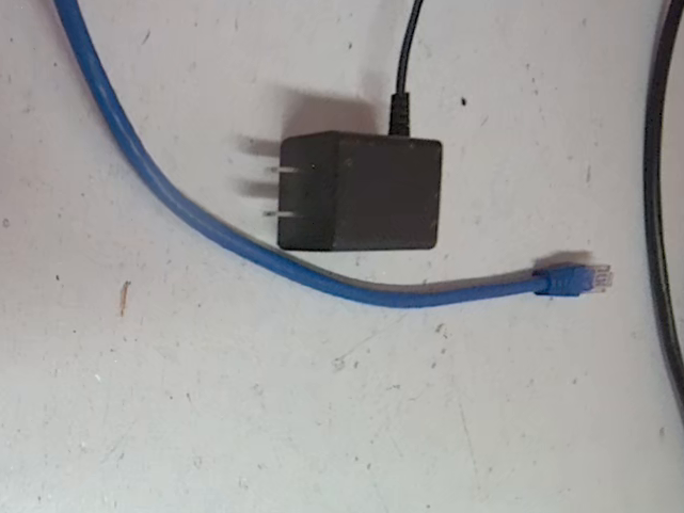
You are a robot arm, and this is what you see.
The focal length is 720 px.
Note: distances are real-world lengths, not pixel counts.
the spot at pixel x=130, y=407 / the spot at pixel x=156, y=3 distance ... 11.4 cm.
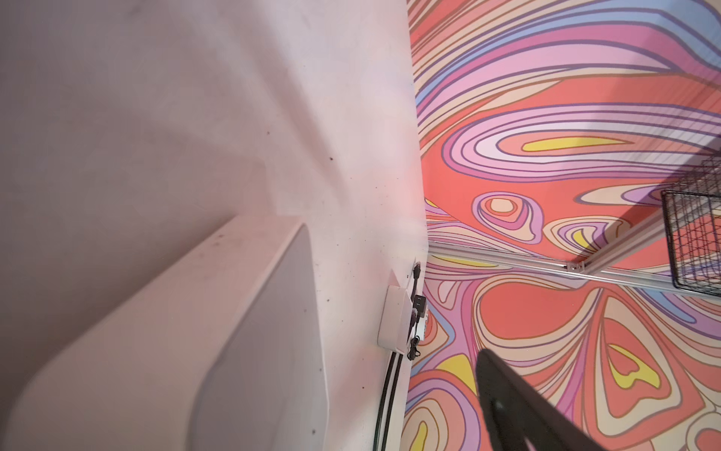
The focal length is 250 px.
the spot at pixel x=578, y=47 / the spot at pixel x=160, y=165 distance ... 43.0 cm.
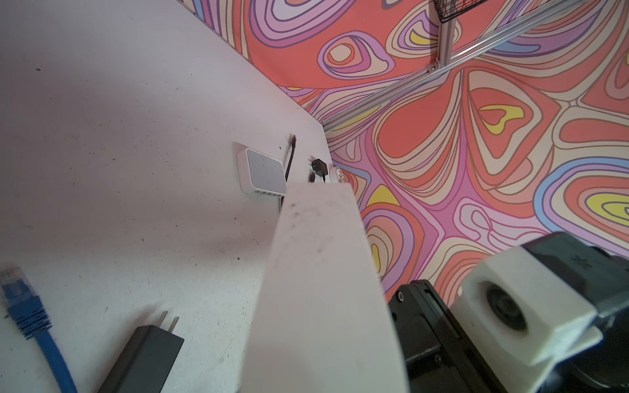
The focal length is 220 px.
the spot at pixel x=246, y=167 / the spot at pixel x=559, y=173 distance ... 79.8 cm.
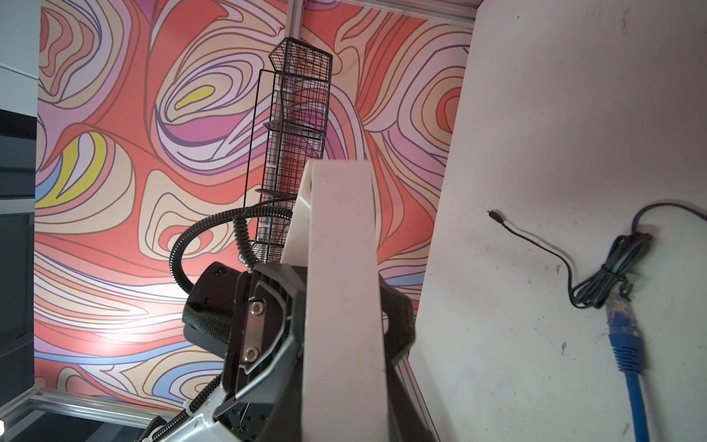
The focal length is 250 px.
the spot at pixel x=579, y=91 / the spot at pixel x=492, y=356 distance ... 28.1 cm.
